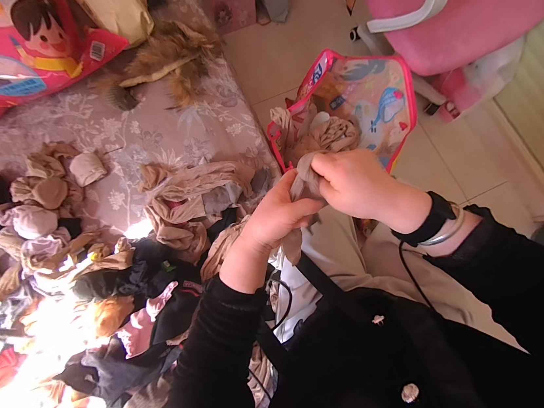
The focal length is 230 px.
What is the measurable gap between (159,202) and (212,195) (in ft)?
0.373

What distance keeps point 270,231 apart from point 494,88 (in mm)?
1207

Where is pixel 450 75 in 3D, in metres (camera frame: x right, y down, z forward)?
(0.733, -0.528, 0.954)

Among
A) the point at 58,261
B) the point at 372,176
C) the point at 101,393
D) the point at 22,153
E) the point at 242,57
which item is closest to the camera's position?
the point at 372,176

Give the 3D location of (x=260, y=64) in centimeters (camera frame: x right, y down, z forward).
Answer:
(-6.0, -71.0, 118.1)

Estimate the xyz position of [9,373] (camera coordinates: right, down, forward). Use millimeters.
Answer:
(-540, 348, 478)

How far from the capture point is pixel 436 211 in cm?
25.9

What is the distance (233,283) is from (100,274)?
12.81 inches

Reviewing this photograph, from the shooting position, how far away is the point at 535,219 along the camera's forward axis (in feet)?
3.210

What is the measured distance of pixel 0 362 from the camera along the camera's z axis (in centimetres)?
47.6

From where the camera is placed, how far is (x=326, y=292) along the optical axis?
1.366 feet

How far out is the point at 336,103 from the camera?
37.72 inches

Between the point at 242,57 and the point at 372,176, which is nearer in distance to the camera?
the point at 372,176

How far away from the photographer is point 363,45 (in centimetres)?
112.1

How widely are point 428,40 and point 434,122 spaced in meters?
0.518

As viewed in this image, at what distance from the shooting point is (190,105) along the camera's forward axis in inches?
24.35

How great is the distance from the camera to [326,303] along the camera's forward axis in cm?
41.2

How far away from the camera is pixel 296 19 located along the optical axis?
117.4 cm

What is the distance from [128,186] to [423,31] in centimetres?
89.7

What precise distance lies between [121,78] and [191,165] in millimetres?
297

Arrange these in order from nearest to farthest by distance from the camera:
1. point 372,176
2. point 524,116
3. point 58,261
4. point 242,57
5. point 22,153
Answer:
point 372,176 < point 58,261 < point 22,153 < point 524,116 < point 242,57

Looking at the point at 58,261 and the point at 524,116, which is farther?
the point at 524,116
